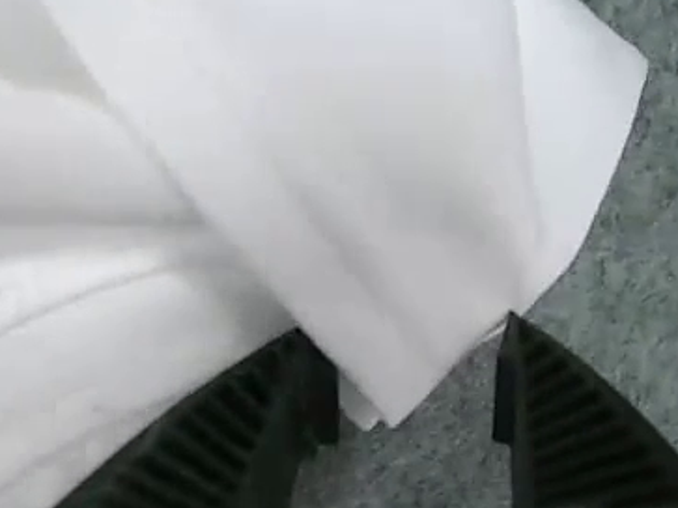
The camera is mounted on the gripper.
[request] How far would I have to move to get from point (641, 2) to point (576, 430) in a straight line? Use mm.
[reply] 108 mm
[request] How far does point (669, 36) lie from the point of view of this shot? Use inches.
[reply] 7 in
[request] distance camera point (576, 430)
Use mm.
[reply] 103 mm
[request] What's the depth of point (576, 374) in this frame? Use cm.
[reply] 12 cm
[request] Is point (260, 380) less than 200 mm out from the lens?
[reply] yes
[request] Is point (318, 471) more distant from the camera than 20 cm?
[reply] no
